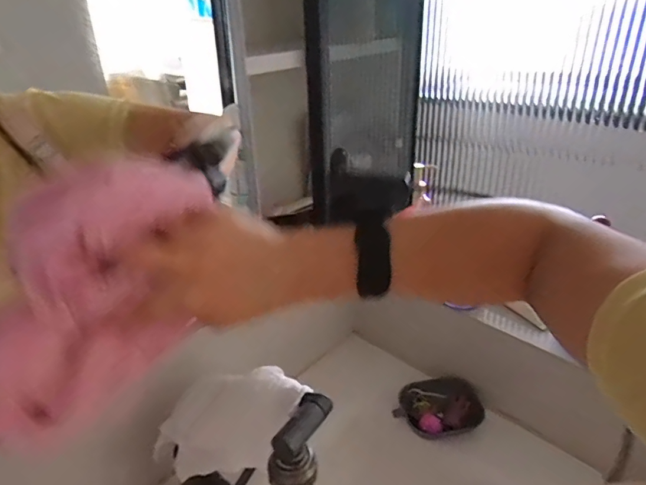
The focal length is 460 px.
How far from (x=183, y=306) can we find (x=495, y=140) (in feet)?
5.492

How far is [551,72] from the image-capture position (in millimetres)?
2349

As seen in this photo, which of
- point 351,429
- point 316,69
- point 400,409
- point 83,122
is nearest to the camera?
point 316,69

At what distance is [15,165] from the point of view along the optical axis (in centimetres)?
61.7

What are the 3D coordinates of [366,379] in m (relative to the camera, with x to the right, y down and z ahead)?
(0.077, 0.235, 0.797)

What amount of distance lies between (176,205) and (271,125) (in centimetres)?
39.5

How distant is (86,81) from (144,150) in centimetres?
100.0

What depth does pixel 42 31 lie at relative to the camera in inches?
52.00

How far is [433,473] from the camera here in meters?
0.736

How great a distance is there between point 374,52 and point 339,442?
1.969 feet

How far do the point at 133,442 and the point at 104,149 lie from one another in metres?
0.439

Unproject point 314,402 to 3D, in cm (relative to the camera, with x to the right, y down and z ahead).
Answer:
(-0.8, 16.3, 47.9)

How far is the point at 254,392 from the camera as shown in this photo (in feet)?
1.763

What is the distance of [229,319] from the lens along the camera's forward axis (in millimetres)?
347

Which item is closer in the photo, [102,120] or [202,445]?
[202,445]

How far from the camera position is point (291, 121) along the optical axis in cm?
69.2

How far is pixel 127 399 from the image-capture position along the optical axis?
0.736m

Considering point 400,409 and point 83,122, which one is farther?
point 400,409

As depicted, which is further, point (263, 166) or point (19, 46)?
point (19, 46)

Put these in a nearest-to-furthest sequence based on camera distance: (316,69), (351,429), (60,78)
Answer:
(316,69) → (351,429) → (60,78)

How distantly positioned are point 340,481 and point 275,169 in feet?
1.682

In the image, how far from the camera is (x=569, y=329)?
310mm

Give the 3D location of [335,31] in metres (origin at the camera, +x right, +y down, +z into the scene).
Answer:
(0.015, -0.249, 0.525)
